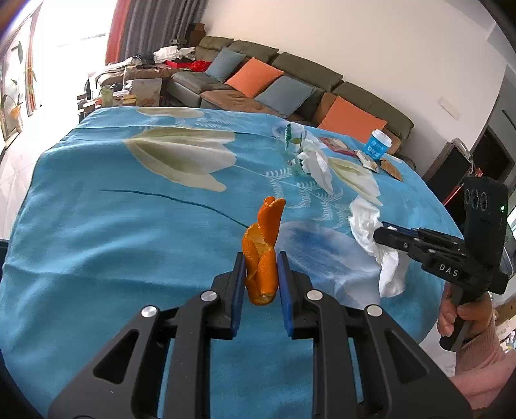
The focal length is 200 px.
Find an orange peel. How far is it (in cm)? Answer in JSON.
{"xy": [258, 240], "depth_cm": 14.0}
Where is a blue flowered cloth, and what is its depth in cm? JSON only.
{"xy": [144, 202], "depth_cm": 14.3}
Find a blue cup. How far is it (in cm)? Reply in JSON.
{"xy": [379, 143], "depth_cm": 38.7}
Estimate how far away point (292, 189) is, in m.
0.218
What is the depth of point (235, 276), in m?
0.094
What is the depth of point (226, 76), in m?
1.576
